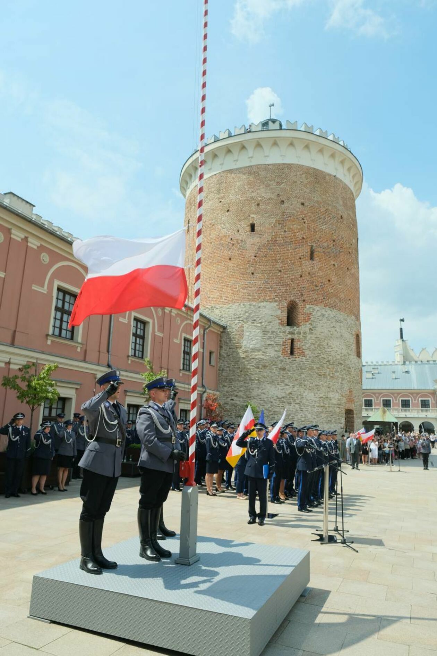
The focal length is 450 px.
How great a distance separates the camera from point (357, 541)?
760 cm

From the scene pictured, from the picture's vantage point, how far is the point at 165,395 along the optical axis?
5.48 m

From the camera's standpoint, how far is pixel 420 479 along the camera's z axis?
62.7ft

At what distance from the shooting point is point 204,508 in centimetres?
1007

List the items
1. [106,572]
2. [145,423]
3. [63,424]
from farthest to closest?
[63,424] > [145,423] > [106,572]

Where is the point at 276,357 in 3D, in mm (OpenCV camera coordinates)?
(3533, 1793, 27656)

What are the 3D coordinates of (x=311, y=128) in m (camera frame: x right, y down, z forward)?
(6.16, -13.21, 30.17)

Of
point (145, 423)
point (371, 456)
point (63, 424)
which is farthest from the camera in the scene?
point (371, 456)

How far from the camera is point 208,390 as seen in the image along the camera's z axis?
88.8 ft

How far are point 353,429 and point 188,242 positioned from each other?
55.9 feet

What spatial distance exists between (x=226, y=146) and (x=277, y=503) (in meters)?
25.0

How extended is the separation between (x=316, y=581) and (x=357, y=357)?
26648 mm

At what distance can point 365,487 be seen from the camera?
15.5 m

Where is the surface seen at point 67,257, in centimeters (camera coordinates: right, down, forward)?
(-547, -253, 1644)

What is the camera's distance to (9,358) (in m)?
13.8

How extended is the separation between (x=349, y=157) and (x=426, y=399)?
45577mm

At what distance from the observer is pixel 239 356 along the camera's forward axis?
2820 centimetres

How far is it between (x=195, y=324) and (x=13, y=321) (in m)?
10.6

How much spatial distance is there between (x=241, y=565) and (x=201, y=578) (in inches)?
22.4

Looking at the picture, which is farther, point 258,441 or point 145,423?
point 258,441

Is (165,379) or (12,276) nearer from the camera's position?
(165,379)

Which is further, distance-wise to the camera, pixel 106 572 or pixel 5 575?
pixel 5 575

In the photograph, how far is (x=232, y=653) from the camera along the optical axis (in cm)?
343
